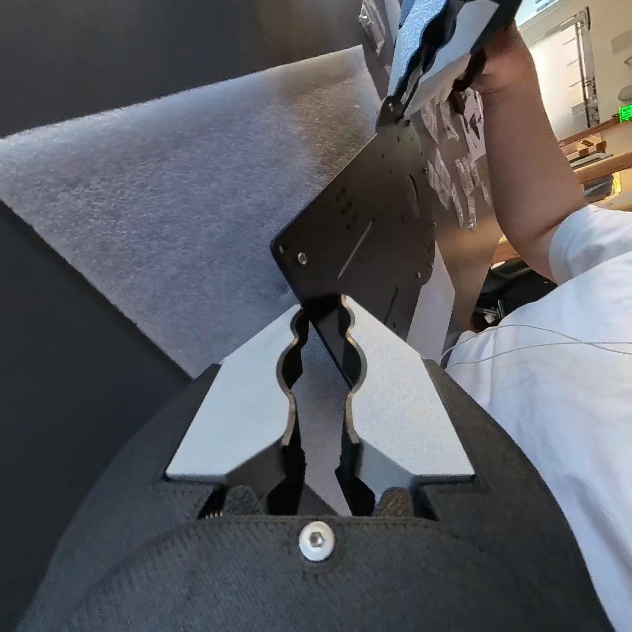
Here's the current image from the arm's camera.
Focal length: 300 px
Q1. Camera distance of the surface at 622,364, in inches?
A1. 8.5 inches

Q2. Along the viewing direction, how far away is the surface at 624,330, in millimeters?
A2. 234 millimeters

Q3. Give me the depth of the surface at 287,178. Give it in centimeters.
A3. 18.0 centimeters

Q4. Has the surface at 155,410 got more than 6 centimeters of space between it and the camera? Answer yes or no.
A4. yes

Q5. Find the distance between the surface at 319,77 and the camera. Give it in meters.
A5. 0.227 meters

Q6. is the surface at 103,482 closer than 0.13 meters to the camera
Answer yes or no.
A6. yes

